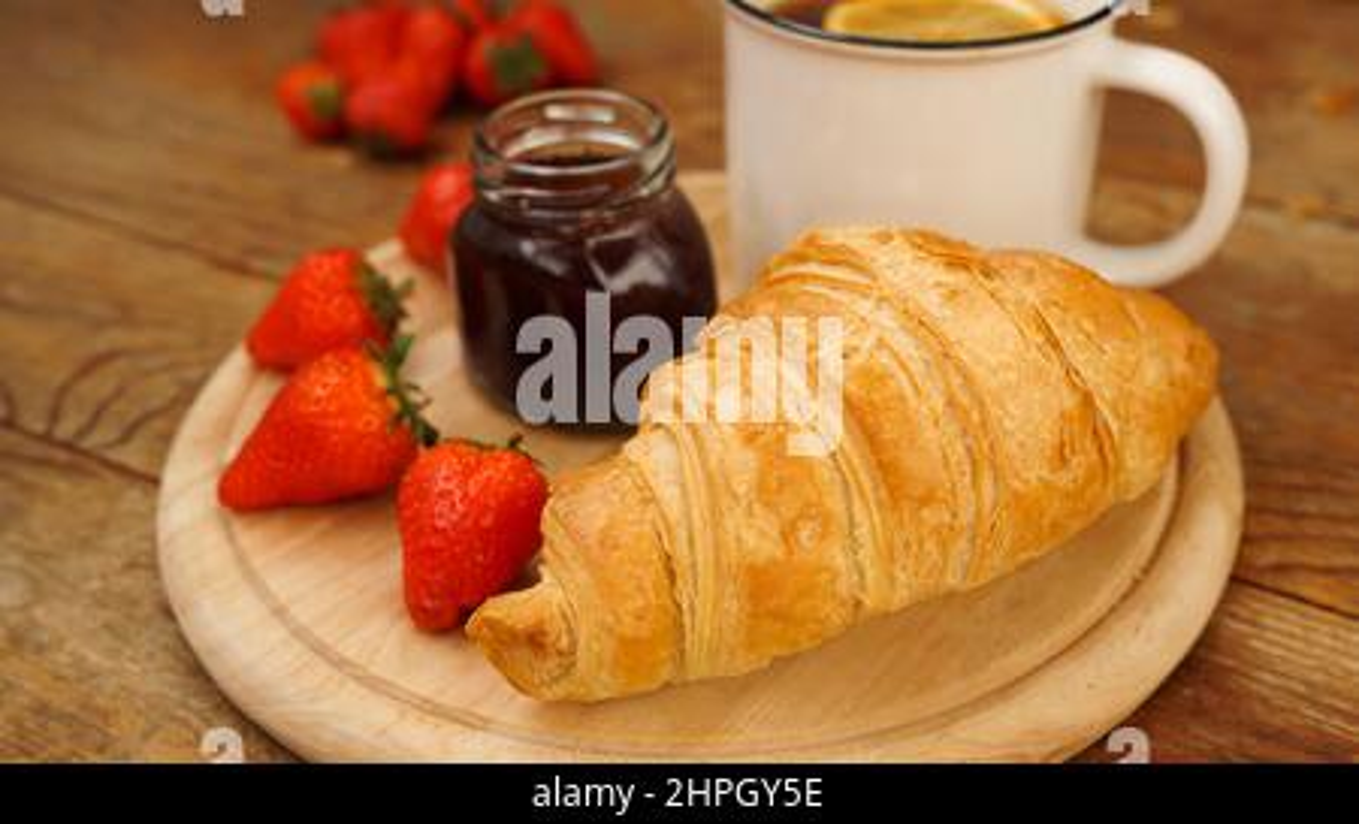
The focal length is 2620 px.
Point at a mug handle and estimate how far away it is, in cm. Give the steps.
Position in the image: (1218, 158)
Endpoints: (1173, 279), (1182, 55)
Apparent size = sqrt((1182 - 1173)**2 + (279 - 55)**2) = 224 px
Actual size ~ 4.4 cm
Depth = focal length * actual size / apparent size = 2620 * 4.4 / 224 = 51.5 cm
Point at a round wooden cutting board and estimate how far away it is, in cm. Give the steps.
Position in the image: (822, 701)
Endpoints: (170, 584), (1194, 638)
Apparent size = sqrt((1194 - 170)**2 + (638 - 584)**2) = 1025 px
Actual size ~ 18.5 cm
Depth = focal length * actual size / apparent size = 2620 * 18.5 / 1025 = 47.3 cm
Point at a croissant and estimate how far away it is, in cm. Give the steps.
Position in the image: (886, 487)
Endpoints: (481, 644), (1170, 306)
Apparent size = sqrt((1170 - 481)**2 + (644 - 306)**2) = 767 px
Actual size ~ 13.3 cm
Depth = focal length * actual size / apparent size = 2620 * 13.3 / 767 = 45.4 cm
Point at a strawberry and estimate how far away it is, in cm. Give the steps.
Position in the image: (330, 433)
Endpoints: (221, 502), (409, 384)
Apparent size = sqrt((409 - 221)**2 + (502 - 384)**2) = 222 px
Actual size ~ 4.2 cm
Depth = focal length * actual size / apparent size = 2620 * 4.2 / 222 = 49.6 cm
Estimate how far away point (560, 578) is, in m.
0.449
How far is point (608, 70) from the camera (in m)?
0.704
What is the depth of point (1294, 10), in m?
0.716
